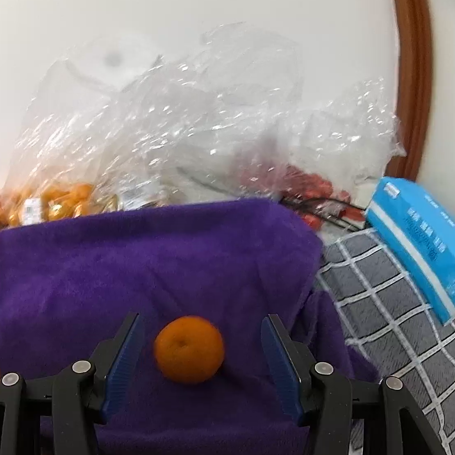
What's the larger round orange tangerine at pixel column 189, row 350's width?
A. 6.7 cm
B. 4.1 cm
B
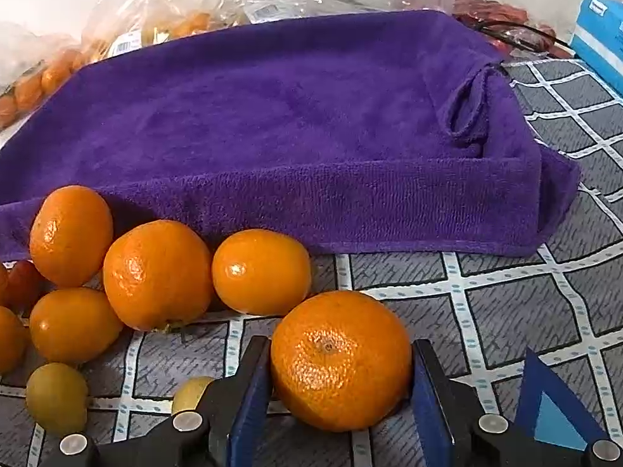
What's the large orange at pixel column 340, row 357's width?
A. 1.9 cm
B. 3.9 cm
B
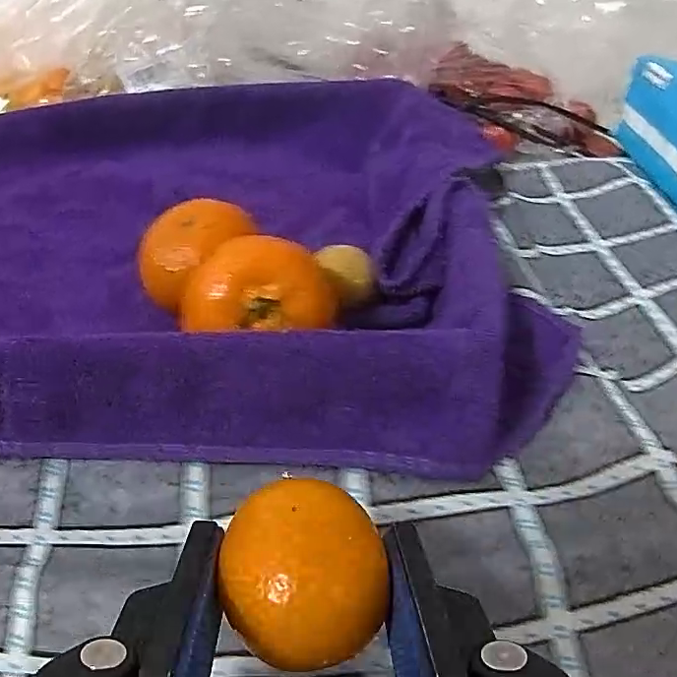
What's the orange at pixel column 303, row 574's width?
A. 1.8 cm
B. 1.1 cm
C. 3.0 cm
C
